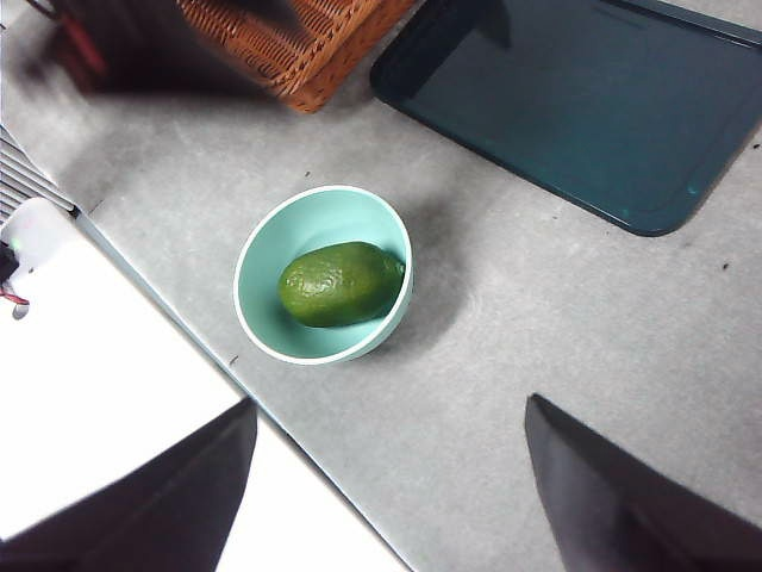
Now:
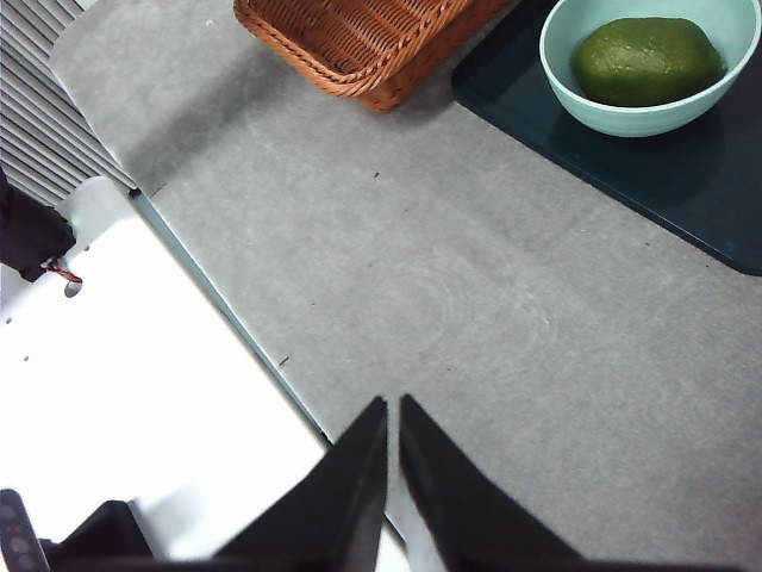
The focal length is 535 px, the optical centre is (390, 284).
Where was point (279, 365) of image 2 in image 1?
[229, 363]
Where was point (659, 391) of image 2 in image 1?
[572, 348]
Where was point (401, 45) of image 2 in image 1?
[316, 50]
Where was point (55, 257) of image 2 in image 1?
[1, 282]
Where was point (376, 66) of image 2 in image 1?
[294, 70]
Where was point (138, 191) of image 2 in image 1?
[77, 210]
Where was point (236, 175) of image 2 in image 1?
[172, 185]
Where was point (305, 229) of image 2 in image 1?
[243, 232]
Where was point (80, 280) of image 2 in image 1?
[27, 302]
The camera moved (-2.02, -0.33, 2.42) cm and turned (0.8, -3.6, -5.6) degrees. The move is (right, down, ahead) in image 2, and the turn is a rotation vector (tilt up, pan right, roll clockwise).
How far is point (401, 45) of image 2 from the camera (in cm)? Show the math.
In image 1: (316, 50)
Lens distortion: small
With the camera's turn undone = (316, 50) rotated by (-0.8, 3.6, 5.6) degrees = (373, 56)
Parallax in x = 373 - 401 = -28 px
Pixels from centre = 373 - 390 = -17 px
Depth = (focal length * move right - pixels from centre * move ahead) / parallax = (535 * (-2.02) - (-17) * 2.42) / (-28) = (-1080.7 - (-41.14)) / (-28) = -1039.56 / (-28) = 37.1 cm
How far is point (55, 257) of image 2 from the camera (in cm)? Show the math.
In image 1: (1, 282)
Lens distortion: small
With the camera's turn undone = (1, 282) rotated by (-0.8, 3.6, 5.6) degrees = (52, 255)
Parallax in x = 52 - 55 = -3 px, too small to triangulate
Depth by eye ≈ 49.4 cm
